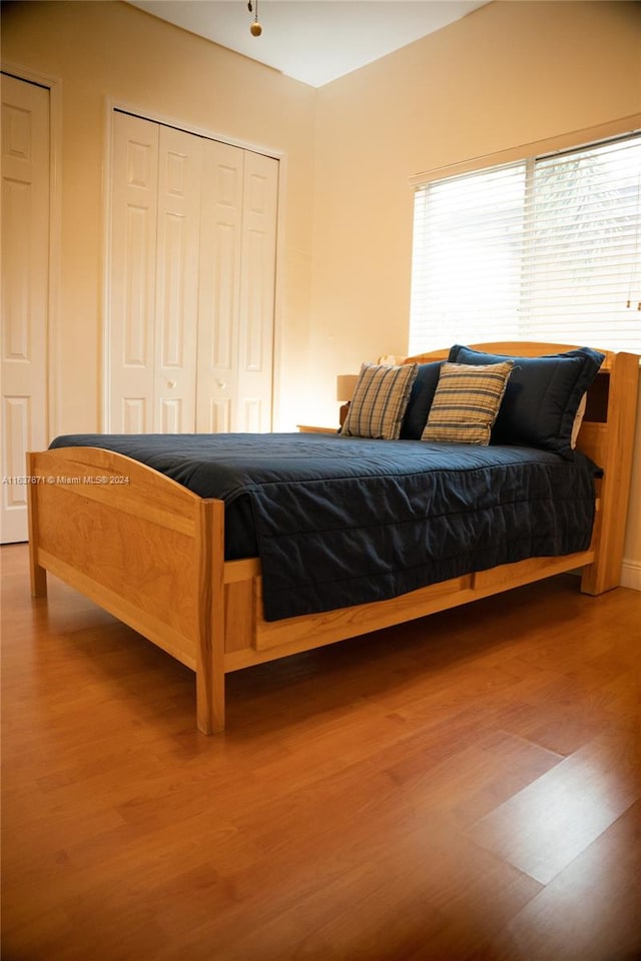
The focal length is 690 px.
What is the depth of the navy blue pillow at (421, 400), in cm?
316.0
